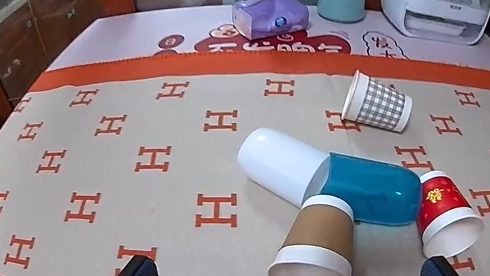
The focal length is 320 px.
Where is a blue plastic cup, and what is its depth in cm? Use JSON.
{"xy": [371, 189], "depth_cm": 30.9}
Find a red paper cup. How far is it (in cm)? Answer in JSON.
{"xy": [446, 214], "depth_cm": 28.1}
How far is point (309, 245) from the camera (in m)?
0.257
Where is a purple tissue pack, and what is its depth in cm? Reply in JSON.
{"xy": [271, 15], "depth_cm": 58.8}
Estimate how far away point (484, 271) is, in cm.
30.4
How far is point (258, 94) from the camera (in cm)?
48.8
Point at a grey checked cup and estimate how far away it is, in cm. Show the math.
Location: (378, 109)
Opposite edges: (370, 127), (386, 84)
Apparent size = √((386 - 370)² + (127 - 84)²) = 46 px
Physical size ≈ 6.3 cm
Distance from the camera = focal length · physical size / apparent size = 320 · 6.3 / 46 = 43.8 cm
